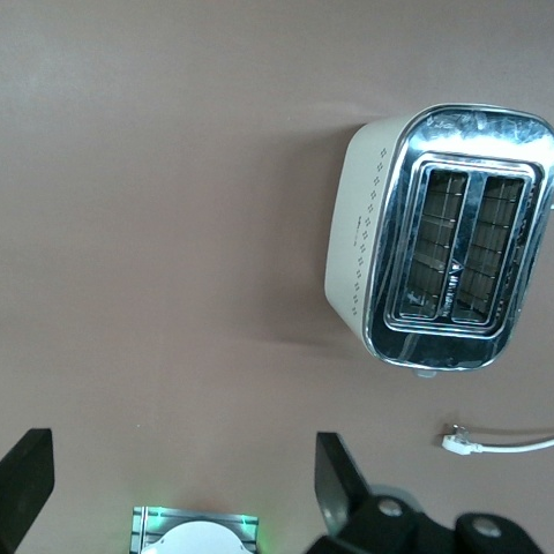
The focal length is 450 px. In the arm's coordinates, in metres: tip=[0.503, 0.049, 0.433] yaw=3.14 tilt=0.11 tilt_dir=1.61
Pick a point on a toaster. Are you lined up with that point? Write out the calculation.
Toaster: at (443, 201)
Going straight down, the gripper lands at: (204, 249)
Offset right in the picture ≈ 0.234 m
Offset up in the picture ≈ 0.068 m
Picture right, in the arm's axes = (cos(yaw), sin(yaw)) = (cos(3.14), sin(3.14)) = (-1.000, 0.002)
Picture up, in the arm's axes = (-sin(yaw), cos(yaw)) = (-0.002, -1.000)
Move = offset right * picture right + offset up * picture up = 0.234 * (-1.000, 0.002) + 0.068 * (-0.002, -1.000) = (-0.234, -0.068) m
New position = tip + move = (0.503, 0.049) + (-0.234, -0.068) = (0.269, -0.019) m
Distance to move = sqrt((-0.234)^2 + (-0.068)^2) = 0.244 m
Lined up (within 0.02 m)? 0.244 >= 0.02, so no
